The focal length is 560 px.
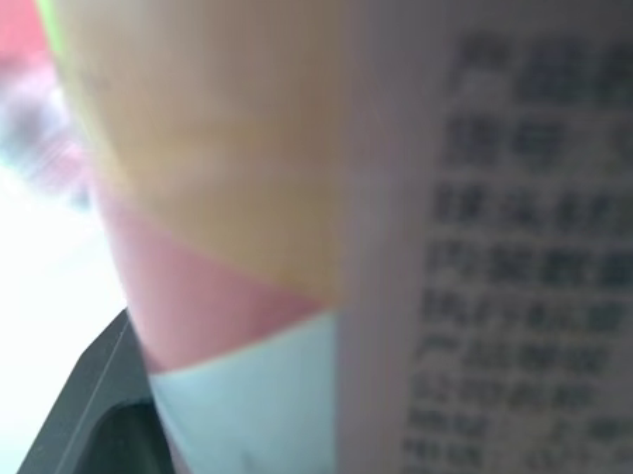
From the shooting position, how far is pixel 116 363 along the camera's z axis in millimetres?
71

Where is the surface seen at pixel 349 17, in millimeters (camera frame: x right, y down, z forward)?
(3, -17, 42)

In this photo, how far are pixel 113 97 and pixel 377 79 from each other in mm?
28

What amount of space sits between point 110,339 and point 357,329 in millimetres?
37

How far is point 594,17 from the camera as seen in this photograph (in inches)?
1.57

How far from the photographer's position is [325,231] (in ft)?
0.166

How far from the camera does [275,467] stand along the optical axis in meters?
0.064

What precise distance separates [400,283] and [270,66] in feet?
0.073

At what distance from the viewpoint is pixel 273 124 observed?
0.048m

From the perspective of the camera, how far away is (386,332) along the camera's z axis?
0.173 ft

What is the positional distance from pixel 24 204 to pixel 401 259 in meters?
0.168

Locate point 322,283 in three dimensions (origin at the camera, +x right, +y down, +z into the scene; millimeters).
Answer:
(1, 4, 52)

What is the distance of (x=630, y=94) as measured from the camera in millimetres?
42

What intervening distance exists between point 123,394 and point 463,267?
0.044m

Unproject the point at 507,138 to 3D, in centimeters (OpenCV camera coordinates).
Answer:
(1.6, -0.8, 4.4)

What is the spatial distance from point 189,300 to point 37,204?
144 millimetres

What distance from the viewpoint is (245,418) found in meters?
0.062

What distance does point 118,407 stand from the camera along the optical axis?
0.223 feet
